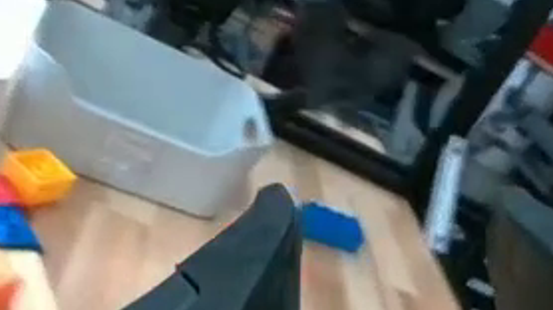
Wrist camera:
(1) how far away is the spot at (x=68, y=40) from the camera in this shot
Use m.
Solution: 0.583 meters.
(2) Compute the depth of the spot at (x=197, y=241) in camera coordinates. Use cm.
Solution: 50.8 centimeters.
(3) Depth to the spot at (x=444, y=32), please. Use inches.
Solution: 17.6 inches.
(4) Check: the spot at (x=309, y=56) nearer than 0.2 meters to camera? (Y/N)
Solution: N.
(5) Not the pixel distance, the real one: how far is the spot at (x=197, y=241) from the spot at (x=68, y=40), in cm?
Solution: 22.2 centimeters.
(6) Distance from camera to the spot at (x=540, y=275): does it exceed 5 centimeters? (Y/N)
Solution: Y.
